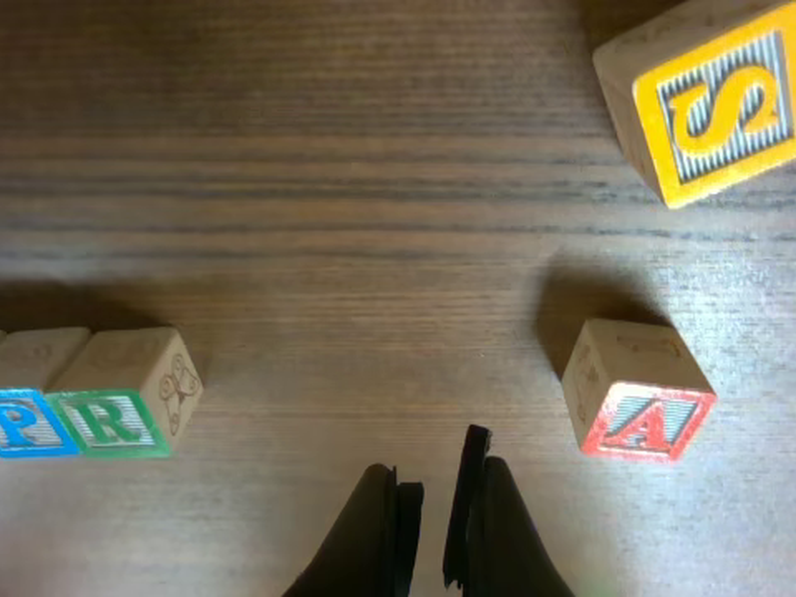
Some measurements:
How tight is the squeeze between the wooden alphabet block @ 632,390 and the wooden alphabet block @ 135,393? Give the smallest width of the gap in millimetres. 123
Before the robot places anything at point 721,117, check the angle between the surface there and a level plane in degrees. 1
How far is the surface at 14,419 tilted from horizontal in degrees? 0
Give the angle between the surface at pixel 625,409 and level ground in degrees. 1
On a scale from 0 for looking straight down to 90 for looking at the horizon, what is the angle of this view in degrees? 35
